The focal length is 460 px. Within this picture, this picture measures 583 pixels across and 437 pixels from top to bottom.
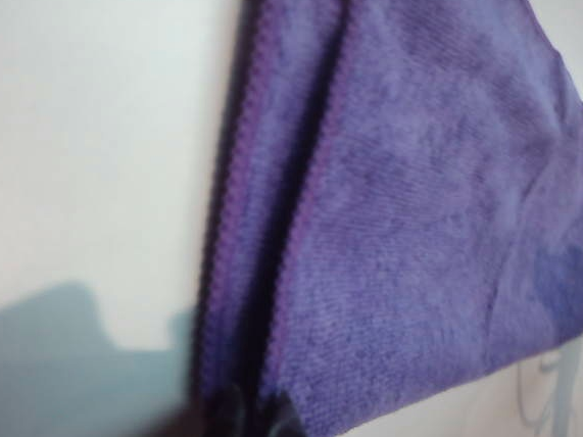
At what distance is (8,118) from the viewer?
0.225 feet

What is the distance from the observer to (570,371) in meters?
0.410

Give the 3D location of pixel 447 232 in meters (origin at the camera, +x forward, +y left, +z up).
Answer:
(0.178, -0.061, -0.005)

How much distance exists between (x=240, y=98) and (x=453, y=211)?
0.111 meters

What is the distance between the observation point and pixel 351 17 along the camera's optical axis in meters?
0.115

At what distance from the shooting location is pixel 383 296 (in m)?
0.151

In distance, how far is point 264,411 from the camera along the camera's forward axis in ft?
0.349

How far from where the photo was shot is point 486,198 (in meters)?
0.196

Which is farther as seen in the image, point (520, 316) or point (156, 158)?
point (520, 316)

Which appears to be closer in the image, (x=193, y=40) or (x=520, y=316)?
(x=193, y=40)

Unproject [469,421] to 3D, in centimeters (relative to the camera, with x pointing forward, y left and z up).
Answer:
(24.6, -9.5, -10.9)

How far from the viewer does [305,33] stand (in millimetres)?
108

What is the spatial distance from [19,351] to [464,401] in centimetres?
21.8

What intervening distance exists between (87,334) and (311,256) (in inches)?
2.23

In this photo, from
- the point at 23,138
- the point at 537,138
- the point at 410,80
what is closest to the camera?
the point at 23,138

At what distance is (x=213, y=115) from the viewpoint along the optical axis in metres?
0.093

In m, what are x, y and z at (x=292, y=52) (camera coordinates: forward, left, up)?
(0.106, 0.000, 0.038)

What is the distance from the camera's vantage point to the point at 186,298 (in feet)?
0.317

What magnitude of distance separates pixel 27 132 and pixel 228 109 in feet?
0.122

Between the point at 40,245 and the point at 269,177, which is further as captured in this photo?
the point at 269,177

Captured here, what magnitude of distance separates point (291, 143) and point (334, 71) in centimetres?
2.3

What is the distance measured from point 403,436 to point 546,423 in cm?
27.0

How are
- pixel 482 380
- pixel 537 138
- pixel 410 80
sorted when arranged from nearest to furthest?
1. pixel 410 80
2. pixel 537 138
3. pixel 482 380
